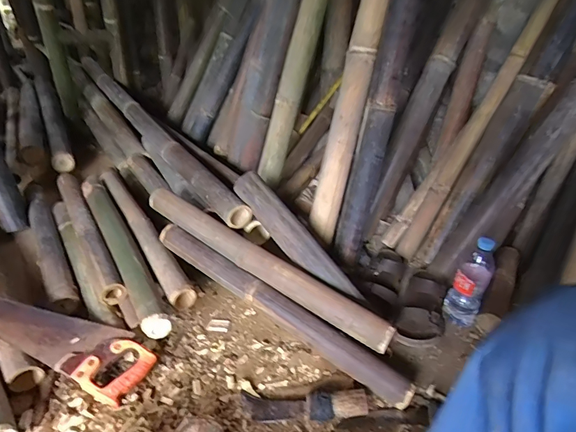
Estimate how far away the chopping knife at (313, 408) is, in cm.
74.3
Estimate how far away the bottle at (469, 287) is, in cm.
90.4
